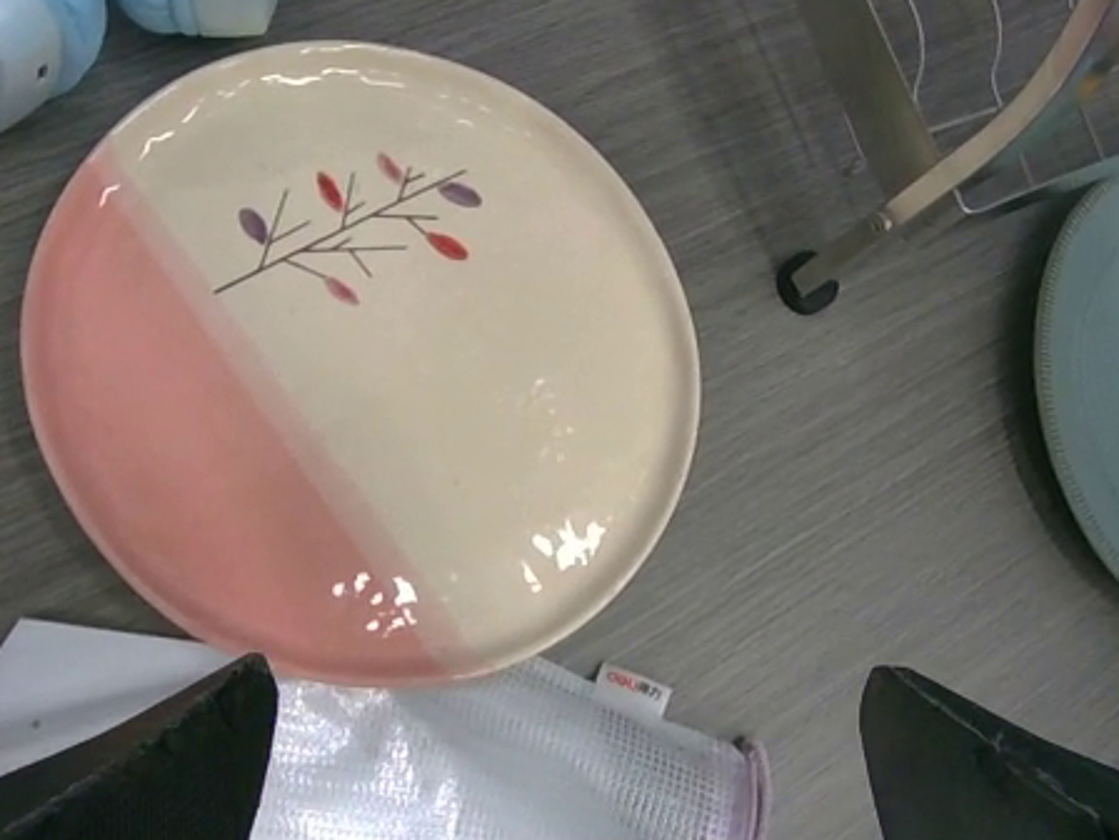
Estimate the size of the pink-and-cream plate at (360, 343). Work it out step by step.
Real size ≈ 21.3 cm
Edges: (40, 240), (681, 487)
Size in the image = √((681 - 40)² + (487 - 240)²) = 687 px
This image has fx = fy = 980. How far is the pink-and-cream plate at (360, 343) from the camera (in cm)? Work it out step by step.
Depth = focal length × real size / size in the image = 980 × 21.3 / 687 = 30.4 cm
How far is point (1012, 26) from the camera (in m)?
0.425
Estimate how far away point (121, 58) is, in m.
0.310
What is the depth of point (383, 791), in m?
0.307
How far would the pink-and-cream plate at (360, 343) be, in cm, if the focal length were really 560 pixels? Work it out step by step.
Depth = focal length × real size / size in the image = 560 × 21.3 / 687 = 17.4 cm
